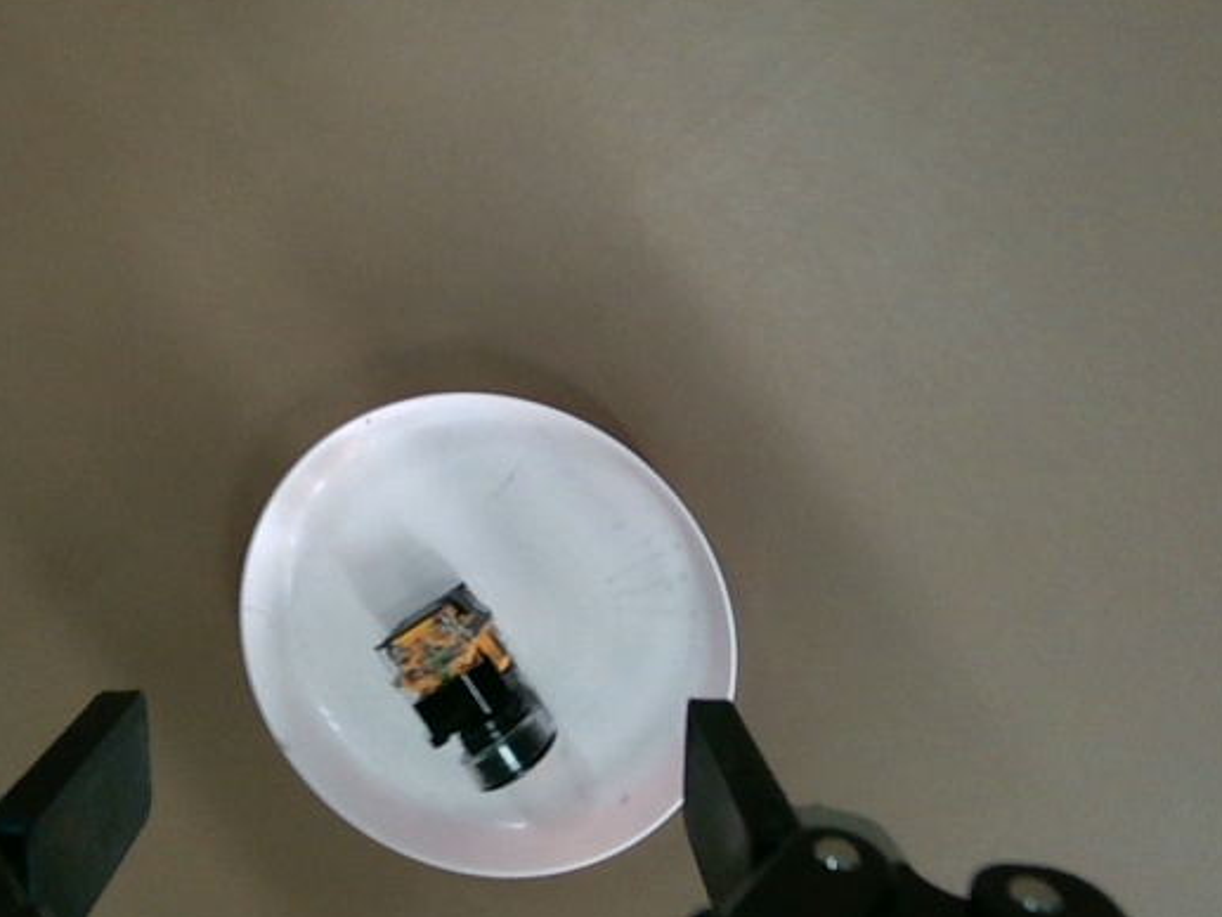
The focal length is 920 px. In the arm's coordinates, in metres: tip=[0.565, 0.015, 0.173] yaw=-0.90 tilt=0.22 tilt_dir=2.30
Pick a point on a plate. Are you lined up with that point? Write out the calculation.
Plate: pixel (601, 525)
Going straight down, the gripper lands at: (556, 487)
Error right in the image ≈ 0.016 m
Error up in the image ≈ -0.013 m
Image right, in the arm's axes = (cos(yaw), sin(yaw)) = (cos(-0.90), sin(-0.90)) = (0.622, -0.783)
Image up, in the arm's axes = (-sin(yaw), cos(yaw)) = (0.783, 0.622)
Move = error right · image right + error up · image up = 0.016 · (0.622, -0.783) + (-0.013) · (0.783, 0.622) = (0.000, -0.021) m
Target = tip + move = (0.565, 0.015) + (0.000, -0.021) = (0.565, -0.006) m
Distance to move = √(0.000² + (-0.021)²) = 0.021 m
Lined up (within 0.02 m)? 0.021 ≥ 0.02, so no
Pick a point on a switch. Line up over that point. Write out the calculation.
Switch: pixel (464, 681)
Going straight down, the gripper lands at: (556, 487)
Error right in the image ≈ -0.030 m
Error up in the image ≈ -0.065 m
Image right, in the arm's axes = (cos(yaw), sin(yaw)) = (cos(-0.90), sin(-0.90)) = (0.622, -0.783)
Image up, in the arm's axes = (-sin(yaw), cos(yaw)) = (0.783, 0.622)
Move = error right · image right + error up · image up = -0.030 · (0.622, -0.783) + (-0.065) · (0.783, 0.622) = (-0.070, -0.017) m
Target = tip + move = (0.565, 0.015) + (-0.070, -0.017) = (0.495, -0.002) m
Distance to move = √((-0.070)² + (-0.017)²) = 0.072 m
Lined up to begin with (within 0.02 m)? 0.072 ≥ 0.02, so no
